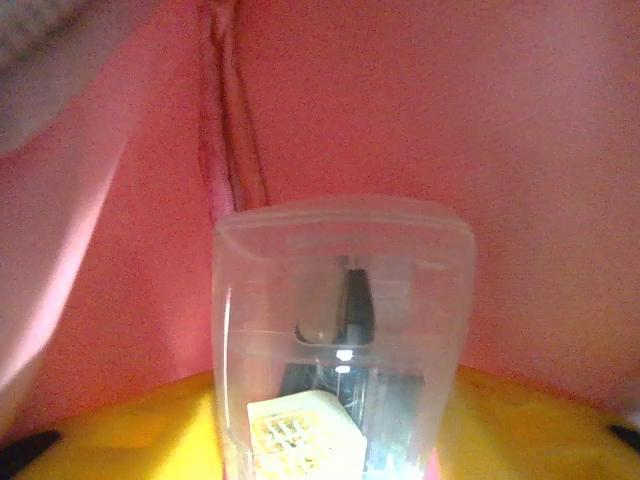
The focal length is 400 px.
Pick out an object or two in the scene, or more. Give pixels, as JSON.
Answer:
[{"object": "clear tube", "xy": [340, 301]}]

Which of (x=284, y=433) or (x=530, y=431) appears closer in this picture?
(x=530, y=431)

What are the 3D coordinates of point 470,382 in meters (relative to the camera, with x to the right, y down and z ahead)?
(0.030, 0.028, 0.079)

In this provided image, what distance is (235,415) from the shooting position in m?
0.09

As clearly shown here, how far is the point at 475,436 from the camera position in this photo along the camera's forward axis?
0.06 metres

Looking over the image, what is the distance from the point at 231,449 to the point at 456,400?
0.05 metres

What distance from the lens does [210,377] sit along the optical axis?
0.08m

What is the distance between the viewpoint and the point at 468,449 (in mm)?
66

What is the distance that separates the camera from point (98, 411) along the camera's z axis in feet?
0.23

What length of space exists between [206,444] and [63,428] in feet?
0.08

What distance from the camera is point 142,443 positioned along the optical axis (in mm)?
62

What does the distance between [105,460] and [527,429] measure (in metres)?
0.07

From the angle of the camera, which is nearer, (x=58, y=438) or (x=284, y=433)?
(x=58, y=438)

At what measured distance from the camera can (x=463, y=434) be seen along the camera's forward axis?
0.224 feet

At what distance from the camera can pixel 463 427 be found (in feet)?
0.22

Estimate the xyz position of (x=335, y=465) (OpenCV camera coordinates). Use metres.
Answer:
(0.003, 0.048, 0.085)
